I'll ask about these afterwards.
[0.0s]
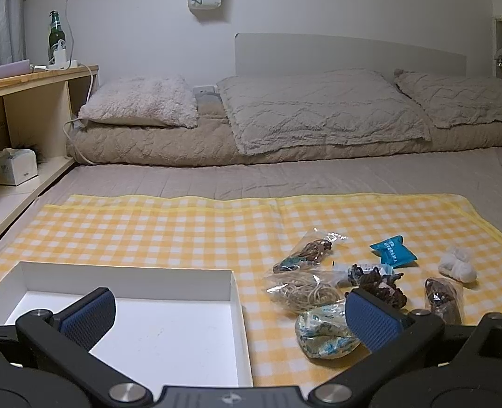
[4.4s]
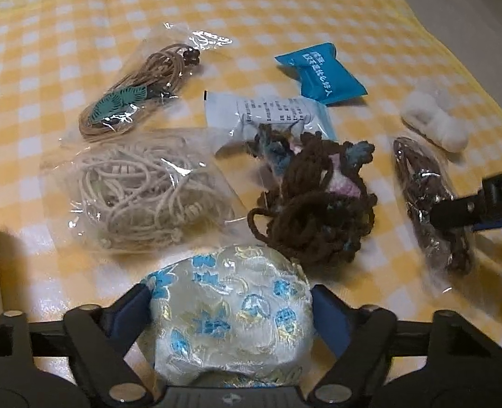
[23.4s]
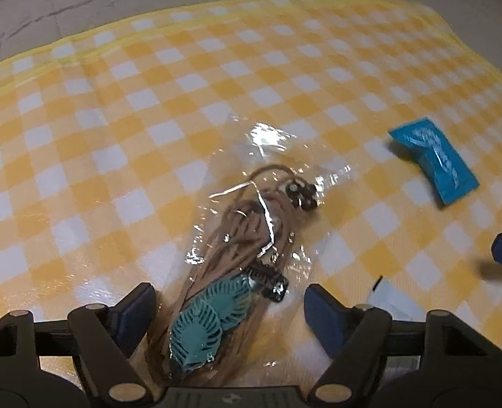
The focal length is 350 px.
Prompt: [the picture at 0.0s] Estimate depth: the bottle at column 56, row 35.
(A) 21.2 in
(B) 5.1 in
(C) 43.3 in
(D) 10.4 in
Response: (C)

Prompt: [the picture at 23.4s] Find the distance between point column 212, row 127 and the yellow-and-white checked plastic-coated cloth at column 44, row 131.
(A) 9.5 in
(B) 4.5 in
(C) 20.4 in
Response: (B)

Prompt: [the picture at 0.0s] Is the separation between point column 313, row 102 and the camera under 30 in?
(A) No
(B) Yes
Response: (A)

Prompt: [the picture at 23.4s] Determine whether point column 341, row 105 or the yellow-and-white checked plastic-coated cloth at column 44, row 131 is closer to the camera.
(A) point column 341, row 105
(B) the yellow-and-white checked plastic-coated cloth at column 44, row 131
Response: (B)

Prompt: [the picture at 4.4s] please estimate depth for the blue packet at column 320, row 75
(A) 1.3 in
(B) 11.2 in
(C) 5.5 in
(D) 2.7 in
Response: (B)

